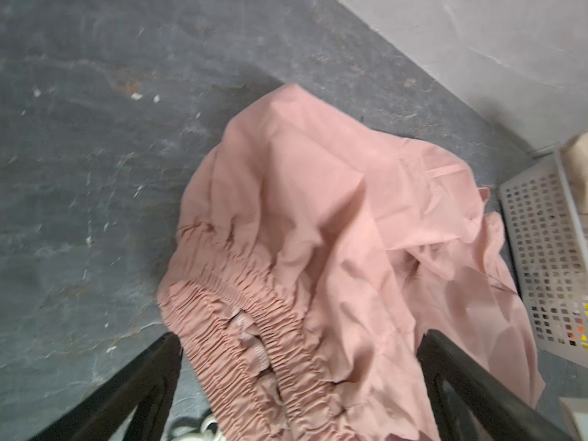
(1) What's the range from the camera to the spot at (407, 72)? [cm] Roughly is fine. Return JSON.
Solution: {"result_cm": 41}
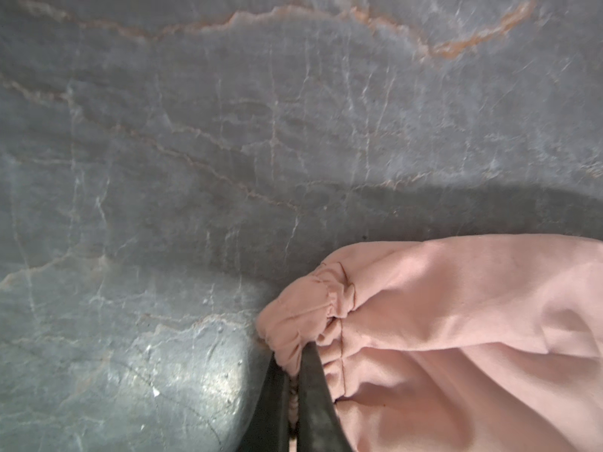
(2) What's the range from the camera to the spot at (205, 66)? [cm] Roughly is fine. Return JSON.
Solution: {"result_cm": 10}
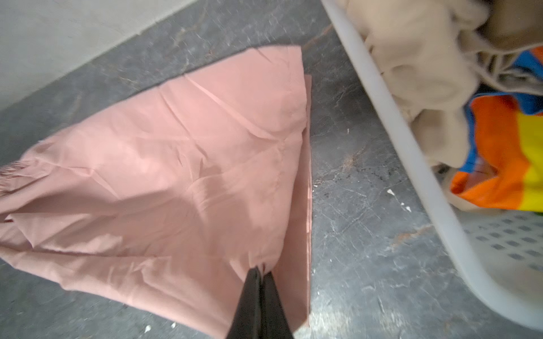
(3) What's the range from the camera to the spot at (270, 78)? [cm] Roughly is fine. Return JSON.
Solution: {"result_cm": 26}
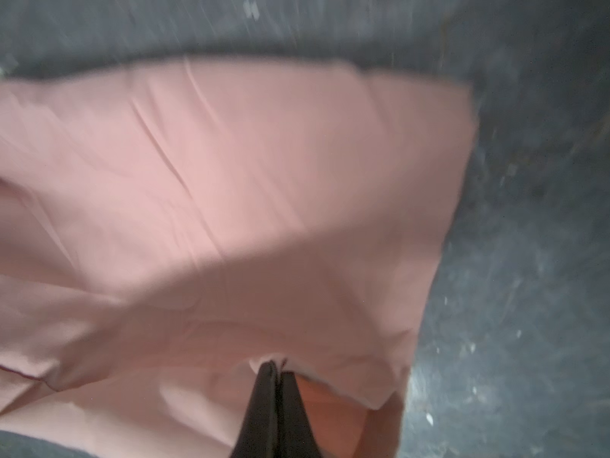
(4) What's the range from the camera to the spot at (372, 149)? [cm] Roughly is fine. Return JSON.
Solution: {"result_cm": 17}
